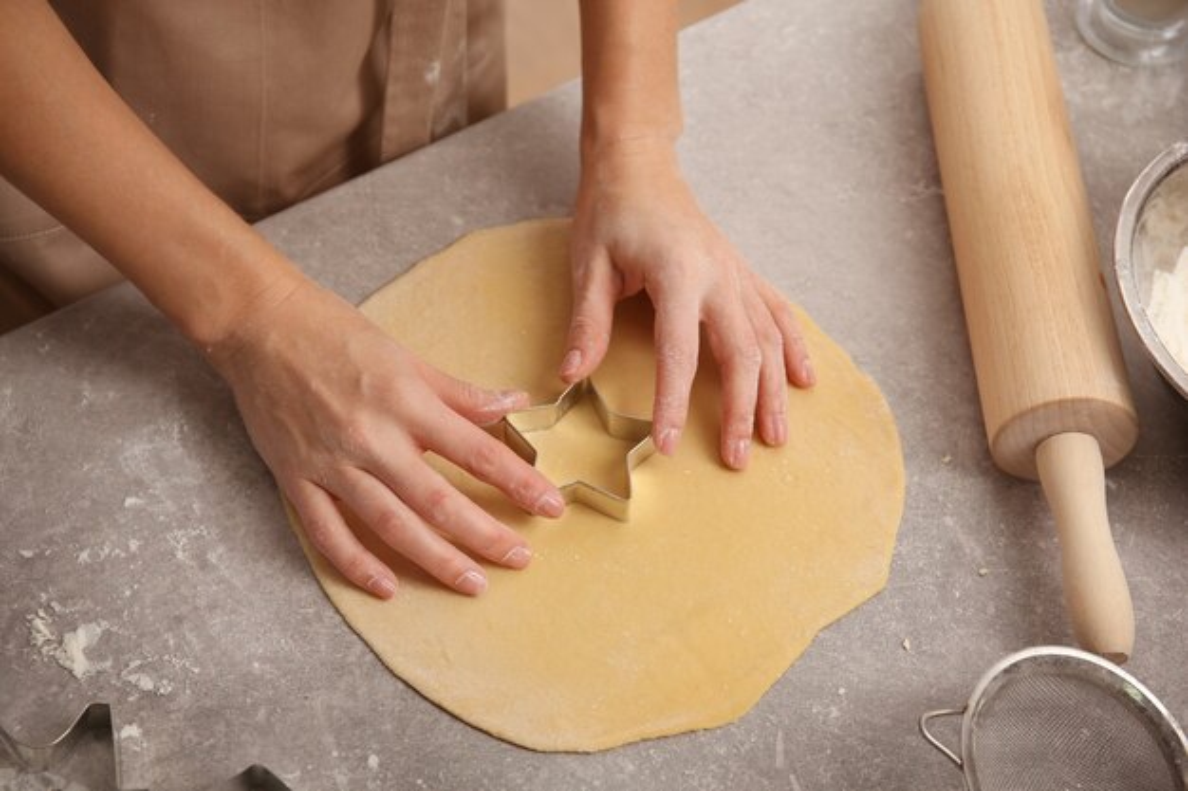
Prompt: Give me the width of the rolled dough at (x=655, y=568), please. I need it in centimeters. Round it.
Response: roughly 26 centimeters

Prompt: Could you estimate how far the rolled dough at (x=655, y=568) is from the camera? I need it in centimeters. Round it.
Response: The depth is 87 centimeters.

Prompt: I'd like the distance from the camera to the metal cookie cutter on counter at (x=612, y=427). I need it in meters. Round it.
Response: It's 0.90 meters away.

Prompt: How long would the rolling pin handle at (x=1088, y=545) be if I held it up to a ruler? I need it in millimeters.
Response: Looks like 106 millimeters.

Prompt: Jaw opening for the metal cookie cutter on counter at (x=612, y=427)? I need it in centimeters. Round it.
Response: 6 centimeters

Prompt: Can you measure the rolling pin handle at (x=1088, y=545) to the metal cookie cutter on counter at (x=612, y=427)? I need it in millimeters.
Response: I get 226 millimeters.

